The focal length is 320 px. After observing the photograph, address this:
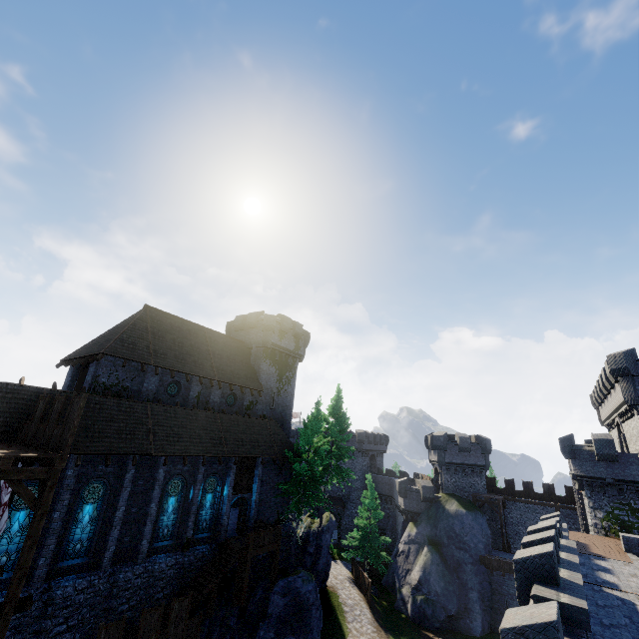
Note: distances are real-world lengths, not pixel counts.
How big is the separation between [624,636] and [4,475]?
70.2 ft

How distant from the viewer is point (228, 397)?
30.1m

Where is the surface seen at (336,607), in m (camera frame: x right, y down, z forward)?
(1.62, 26.65, 29.56)

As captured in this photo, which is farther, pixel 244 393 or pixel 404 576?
pixel 404 576

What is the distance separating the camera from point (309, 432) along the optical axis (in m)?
28.4

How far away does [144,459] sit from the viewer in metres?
20.3

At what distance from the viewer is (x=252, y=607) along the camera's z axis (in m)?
22.7

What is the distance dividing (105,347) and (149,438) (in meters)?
6.88

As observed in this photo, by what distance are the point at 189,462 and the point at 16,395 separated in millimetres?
10842

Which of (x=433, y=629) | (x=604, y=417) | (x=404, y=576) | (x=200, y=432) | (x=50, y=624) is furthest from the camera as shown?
(x=604, y=417)

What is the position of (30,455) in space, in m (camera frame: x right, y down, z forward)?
(-9.63, 4.54, 10.64)

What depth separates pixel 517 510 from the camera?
37219 millimetres

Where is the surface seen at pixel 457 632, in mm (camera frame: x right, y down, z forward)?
(12646, 28625, 29219)

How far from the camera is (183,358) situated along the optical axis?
2700 centimetres

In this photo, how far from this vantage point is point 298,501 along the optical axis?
27031 millimetres

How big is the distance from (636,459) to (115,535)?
1505 inches

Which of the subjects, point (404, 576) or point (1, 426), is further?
point (404, 576)

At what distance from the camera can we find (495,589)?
30828 mm

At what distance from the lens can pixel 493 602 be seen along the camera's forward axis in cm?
3061

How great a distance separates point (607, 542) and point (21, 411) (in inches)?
1560

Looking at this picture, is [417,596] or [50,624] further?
[417,596]

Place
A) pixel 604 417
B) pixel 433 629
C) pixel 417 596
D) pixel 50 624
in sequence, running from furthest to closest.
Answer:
1. pixel 604 417
2. pixel 417 596
3. pixel 433 629
4. pixel 50 624

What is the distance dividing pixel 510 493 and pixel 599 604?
1160 inches
